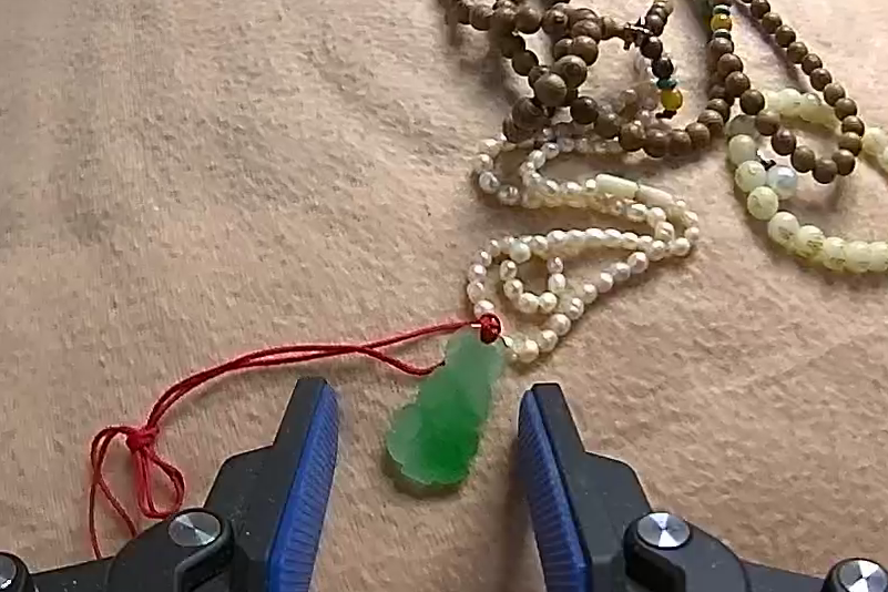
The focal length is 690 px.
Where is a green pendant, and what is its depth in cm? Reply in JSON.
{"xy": [434, 436], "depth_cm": 12.4}
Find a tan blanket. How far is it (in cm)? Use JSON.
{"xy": [9, 110], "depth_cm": 15.6}
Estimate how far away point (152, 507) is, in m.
0.115
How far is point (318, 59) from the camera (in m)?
0.168
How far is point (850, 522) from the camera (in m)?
0.118
